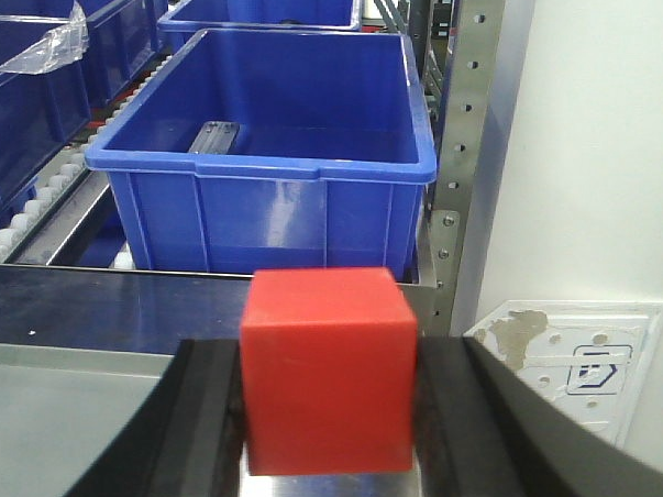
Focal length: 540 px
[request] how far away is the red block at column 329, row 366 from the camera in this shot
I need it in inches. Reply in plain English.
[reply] Somewhere near 4.0 inches.
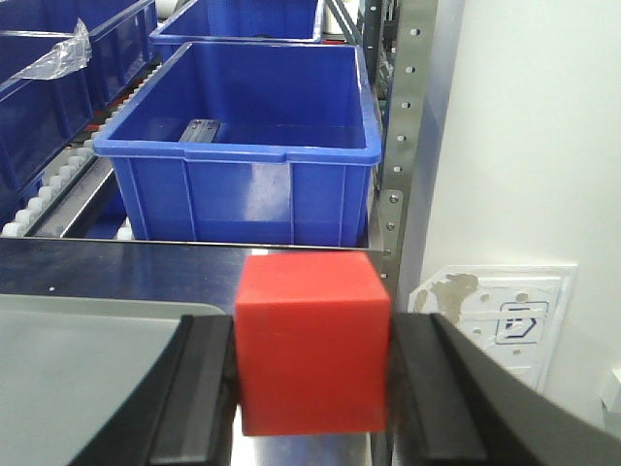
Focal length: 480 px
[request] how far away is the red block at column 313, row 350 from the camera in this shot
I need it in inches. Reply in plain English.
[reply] Somewhere near 4.2 inches.
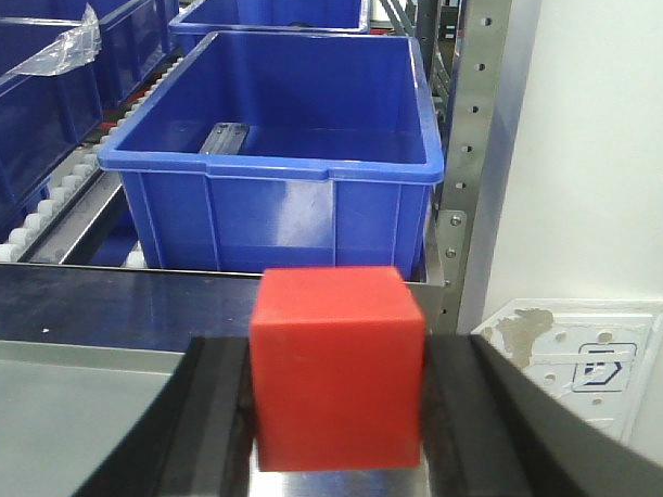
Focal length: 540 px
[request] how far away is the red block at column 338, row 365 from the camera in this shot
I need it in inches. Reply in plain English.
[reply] Somewhere near 4.1 inches.
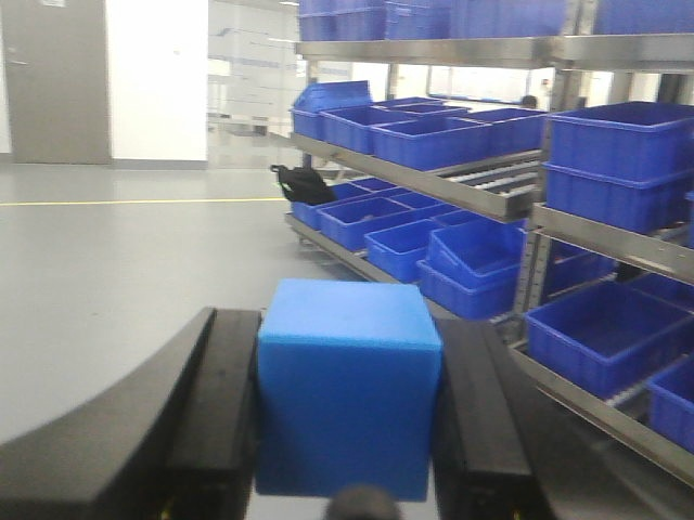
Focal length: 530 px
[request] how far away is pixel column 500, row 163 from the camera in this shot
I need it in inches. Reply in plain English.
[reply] Somewhere near 93.4 inches.
